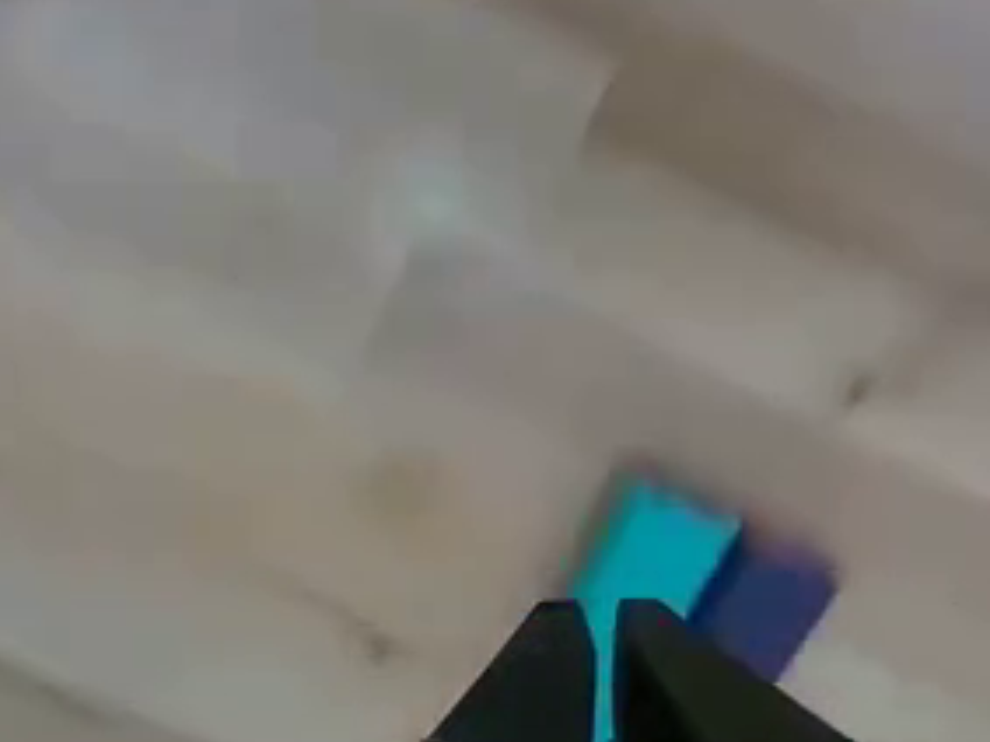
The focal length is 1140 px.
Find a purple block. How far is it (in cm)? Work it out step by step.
Location: (764, 607)
Opposite edges: (721, 570), (809, 628)
Apparent size = sqrt((809 - 721)^2 + (628 - 570)^2) = 105 px
Real size: about 2.3 cm
Distance from the camera = focal length * real size / apparent size = 1140 * 2.3 / 105 = 25.0 cm
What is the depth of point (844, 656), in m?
0.260
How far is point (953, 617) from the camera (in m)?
0.255
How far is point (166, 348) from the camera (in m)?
0.235
